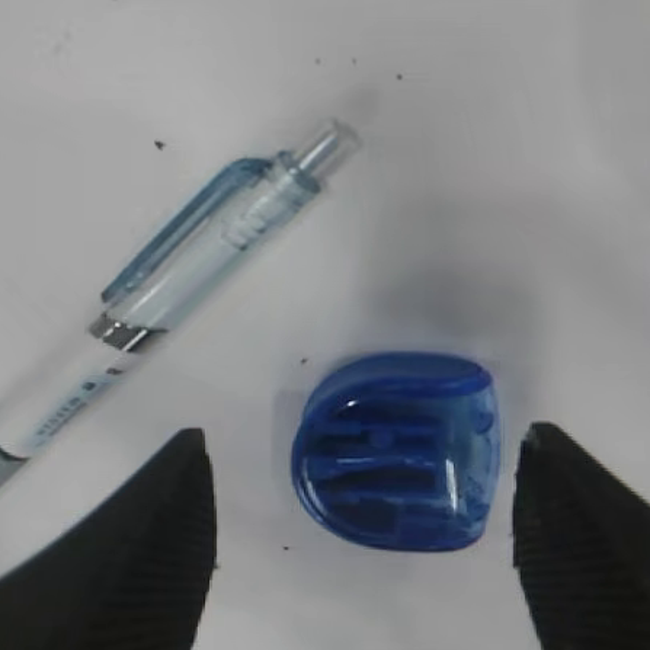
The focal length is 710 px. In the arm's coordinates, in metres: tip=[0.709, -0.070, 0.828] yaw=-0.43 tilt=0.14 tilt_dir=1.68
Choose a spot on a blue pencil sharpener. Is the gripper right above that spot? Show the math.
Blue pencil sharpener: pixel (396, 452)
Where the gripper would land: (363, 405)
Offset right in the picture ≈ 0.006 m
Offset up in the picture ≈ -0.010 m
Picture right, in the arm's axes = (cos(yaw), sin(yaw)) = (cos(-0.43), sin(-0.43)) = (0.909, -0.417)
Picture up, in the arm's axes = (-sin(yaw), cos(yaw)) = (0.417, 0.909)
Move = offset right × picture right + offset up × picture up = 0.006 × (0.909, -0.417) + (-0.010) × (0.417, 0.909) = (0.001, -0.012) m
New position = tip + move = (0.709, -0.070) + (0.001, -0.012) = (0.710, -0.082) m
Distance to move = √(0.001² + (-0.012)²) = 0.012 m
Lined up (within 0.02 m)? 0.012 < 0.02, so yes
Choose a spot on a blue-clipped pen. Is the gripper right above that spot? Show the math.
Blue-clipped pen: pixel (147, 310)
Where the gripper would land: (363, 405)
Offset right in the picture ≈ -0.044 m
Offset up in the picture ≈ 0.014 m
Picture right, in the arm's axes = (cos(yaw), sin(yaw)) = (cos(-0.43), sin(-0.43)) = (0.909, -0.417)
Picture up, in the arm's axes = (-sin(yaw), cos(yaw)) = (0.417, 0.909)
Move = offset right × picture right + offset up × picture up = -0.044 × (0.909, -0.417) + 0.014 × (0.417, 0.909) = (-0.034, 0.031) m
New position = tip + move = (0.709, -0.070) + (-0.034, 0.031) = (0.675, -0.039) m
Distance to move = √((-0.034)² + 0.031²) = 0.046 m
Lined up (within 0.02 m)? 0.046 ≥ 0.02, so no
